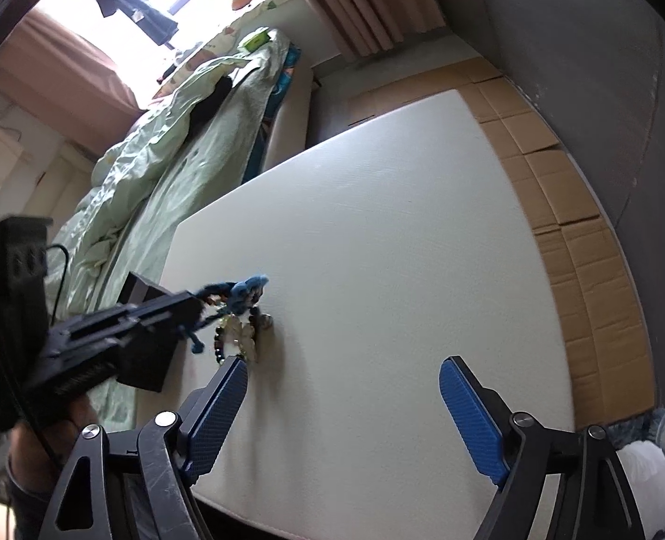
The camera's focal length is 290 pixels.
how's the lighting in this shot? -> the window at the top left is blown out, while the rest of the room is fairly dim.
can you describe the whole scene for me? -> a pale table fills the middle of the view, with a gripper's two blue-padded fingers reaching in from the bottom. on the left, another black device held by a hand has some beaded bracelets and a blue item hanging from it. behind the table there's a bed with light green bedding near a bright window, and flattened cardboard lies along the right side.
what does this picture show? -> it shows a gripper over a pale table in a bedroom, with beaded bracelets and something blue hanging from a black device on the left.
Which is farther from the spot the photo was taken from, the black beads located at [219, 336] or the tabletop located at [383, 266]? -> The black beads is the farther one.
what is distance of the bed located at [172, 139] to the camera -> About 65.6 centimetres.
